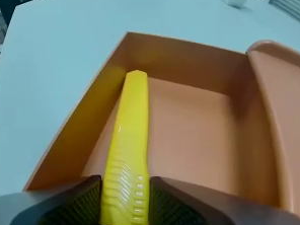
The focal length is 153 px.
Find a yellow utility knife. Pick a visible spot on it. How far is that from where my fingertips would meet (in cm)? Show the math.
Where the fingertips would meet: at (120, 176), depth ≈ 10.7 cm
Yellow utility knife: at (127, 150), depth ≈ 10.9 cm
Forward = object depth − fingertip depth = 10.9 − 10.7 = 0.2 cm
Right of the fingertips ≈ 0.5 cm
Down from the fingertips ≈ -1.9 cm
Straight-line distance = √(forward² + right² + down²) = √(0.2² + 0.5² + (-1.9)²) = 2.0 cm
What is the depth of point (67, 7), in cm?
33.7
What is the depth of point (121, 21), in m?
0.273
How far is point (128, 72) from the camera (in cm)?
16.8
